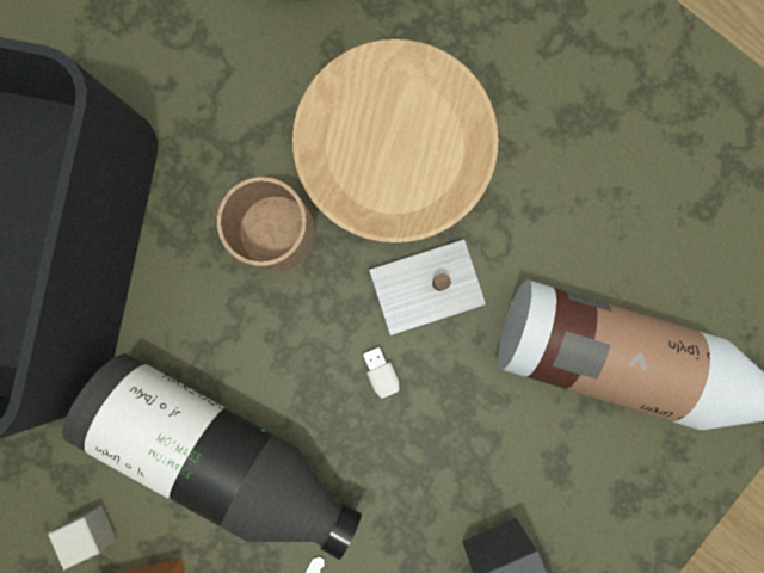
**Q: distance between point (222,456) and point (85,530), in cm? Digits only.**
11.5

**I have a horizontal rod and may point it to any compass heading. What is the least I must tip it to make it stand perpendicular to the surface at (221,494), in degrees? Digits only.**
83

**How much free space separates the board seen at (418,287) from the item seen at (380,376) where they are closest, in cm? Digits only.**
1.0

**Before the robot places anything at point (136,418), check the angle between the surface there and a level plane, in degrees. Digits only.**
20

